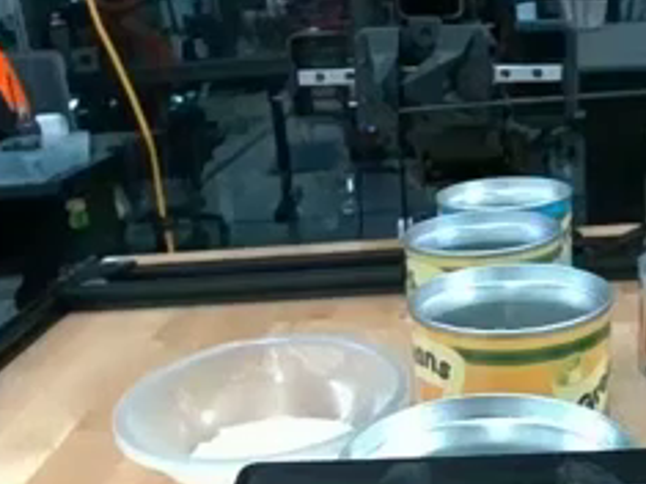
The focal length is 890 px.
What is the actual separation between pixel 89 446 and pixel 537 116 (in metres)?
0.345

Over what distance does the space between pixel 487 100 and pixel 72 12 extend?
3360mm

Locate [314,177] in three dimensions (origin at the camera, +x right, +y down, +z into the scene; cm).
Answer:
(-2.4, -26.3, 382.4)

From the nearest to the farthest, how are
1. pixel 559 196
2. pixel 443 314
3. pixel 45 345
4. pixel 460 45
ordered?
1. pixel 443 314
2. pixel 559 196
3. pixel 460 45
4. pixel 45 345

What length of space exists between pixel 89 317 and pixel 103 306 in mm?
19

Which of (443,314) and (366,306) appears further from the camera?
(366,306)

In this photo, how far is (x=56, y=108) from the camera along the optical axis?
2.870 metres

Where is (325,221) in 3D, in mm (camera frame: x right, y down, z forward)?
(21, -79, 3828)

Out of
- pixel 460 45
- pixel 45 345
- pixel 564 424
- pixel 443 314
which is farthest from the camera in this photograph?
pixel 45 345

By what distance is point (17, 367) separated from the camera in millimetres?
687

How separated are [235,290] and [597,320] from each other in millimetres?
546

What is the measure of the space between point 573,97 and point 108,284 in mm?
467

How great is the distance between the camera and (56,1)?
3.625m

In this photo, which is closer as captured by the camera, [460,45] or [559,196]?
[559,196]

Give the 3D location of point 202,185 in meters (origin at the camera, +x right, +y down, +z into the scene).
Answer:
(-0.499, -0.228, 3.879)

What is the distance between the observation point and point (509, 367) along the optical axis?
26.1cm

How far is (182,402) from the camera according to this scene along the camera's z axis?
0.510 metres

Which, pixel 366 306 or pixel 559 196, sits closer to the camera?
pixel 559 196

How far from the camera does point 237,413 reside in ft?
1.712

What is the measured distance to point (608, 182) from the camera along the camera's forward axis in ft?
3.625

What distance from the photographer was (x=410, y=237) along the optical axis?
0.383m

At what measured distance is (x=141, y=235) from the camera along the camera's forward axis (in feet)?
9.225

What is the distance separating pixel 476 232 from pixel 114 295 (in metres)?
0.496
